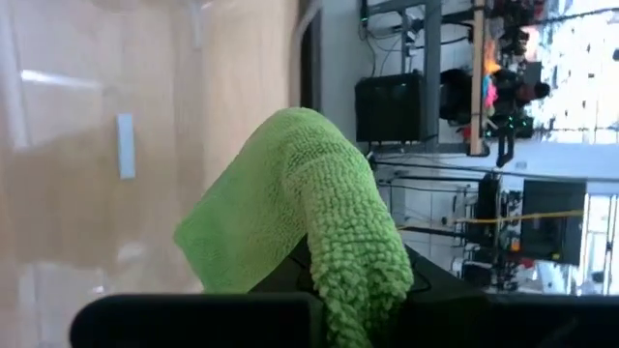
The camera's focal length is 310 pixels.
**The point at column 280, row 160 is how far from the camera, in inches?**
around 4.9 in

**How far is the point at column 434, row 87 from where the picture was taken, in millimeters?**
around 2292 mm

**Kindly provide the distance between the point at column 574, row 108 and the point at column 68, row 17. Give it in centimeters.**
around 360.3 cm

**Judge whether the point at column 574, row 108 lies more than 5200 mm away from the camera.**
nope

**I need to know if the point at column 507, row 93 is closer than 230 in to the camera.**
yep

